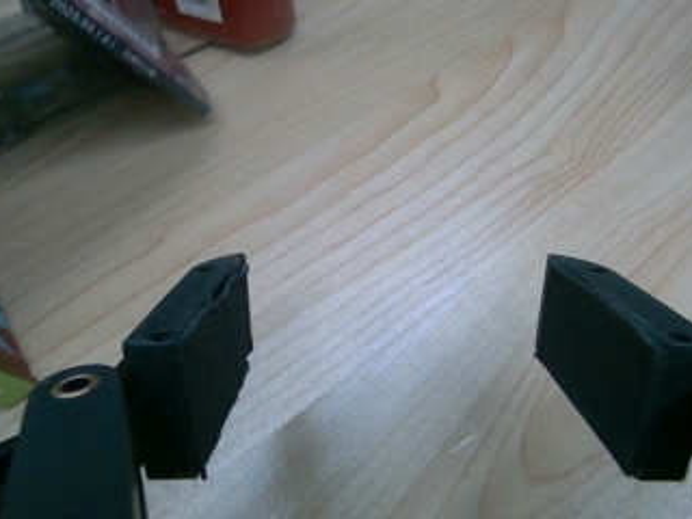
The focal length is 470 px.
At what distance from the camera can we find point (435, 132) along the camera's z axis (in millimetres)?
185

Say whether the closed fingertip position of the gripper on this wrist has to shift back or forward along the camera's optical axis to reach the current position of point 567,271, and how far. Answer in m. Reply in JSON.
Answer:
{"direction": "back", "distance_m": 0.026}

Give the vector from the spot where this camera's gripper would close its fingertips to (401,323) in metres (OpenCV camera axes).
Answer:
(0.005, 0.010, 0.019)

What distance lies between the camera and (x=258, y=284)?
14.6cm

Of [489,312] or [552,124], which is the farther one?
[552,124]

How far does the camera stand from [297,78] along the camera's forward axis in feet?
0.72

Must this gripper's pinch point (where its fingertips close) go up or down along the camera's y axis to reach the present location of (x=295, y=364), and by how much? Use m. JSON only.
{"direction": "down", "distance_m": 0.021}

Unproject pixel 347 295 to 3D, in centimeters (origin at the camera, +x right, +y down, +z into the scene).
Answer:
(0.0, 1.1, 14.0)

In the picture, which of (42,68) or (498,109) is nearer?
(498,109)

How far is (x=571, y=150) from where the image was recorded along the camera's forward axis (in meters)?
0.17

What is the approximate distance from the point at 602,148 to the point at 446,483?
13.4 cm

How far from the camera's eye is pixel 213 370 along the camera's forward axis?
0.252ft

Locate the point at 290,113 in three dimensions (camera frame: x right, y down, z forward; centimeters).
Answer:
(-2.4, -6.3, 20.3)

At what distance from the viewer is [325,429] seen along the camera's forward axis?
116mm

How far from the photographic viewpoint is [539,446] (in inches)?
4.26

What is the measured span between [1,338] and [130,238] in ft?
0.16

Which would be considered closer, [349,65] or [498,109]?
[498,109]

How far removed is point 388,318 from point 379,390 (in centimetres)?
2.2

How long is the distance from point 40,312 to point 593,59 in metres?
0.24

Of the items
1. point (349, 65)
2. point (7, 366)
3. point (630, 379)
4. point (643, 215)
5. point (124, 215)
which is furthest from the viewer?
point (349, 65)

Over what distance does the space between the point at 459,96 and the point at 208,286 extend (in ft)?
0.51

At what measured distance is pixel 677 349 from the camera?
0.204ft

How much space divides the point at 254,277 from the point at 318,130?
0.251ft

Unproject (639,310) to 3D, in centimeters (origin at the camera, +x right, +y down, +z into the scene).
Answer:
(4.5, 0.8, 7.1)

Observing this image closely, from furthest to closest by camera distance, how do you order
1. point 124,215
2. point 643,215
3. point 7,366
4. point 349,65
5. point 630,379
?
point 349,65, point 124,215, point 643,215, point 7,366, point 630,379

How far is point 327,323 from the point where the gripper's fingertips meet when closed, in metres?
0.03

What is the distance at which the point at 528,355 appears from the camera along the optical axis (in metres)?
0.12
